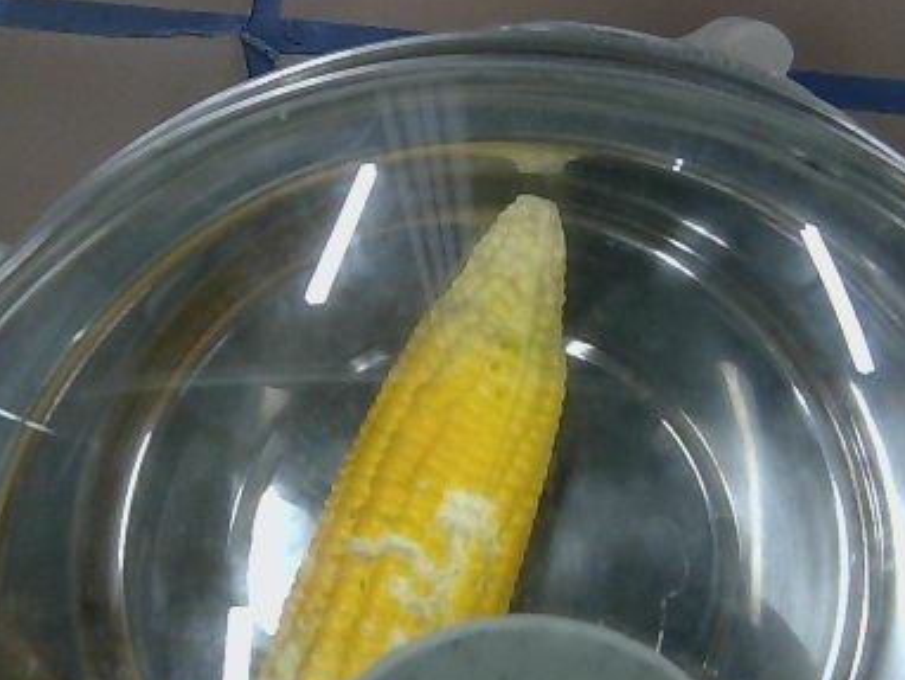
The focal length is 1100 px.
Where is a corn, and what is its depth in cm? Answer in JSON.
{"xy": [448, 496], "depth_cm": 23.7}
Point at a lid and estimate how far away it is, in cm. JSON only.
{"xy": [863, 510], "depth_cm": 27.1}
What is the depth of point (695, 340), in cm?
28.1
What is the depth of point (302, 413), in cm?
28.4
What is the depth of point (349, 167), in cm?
21.2
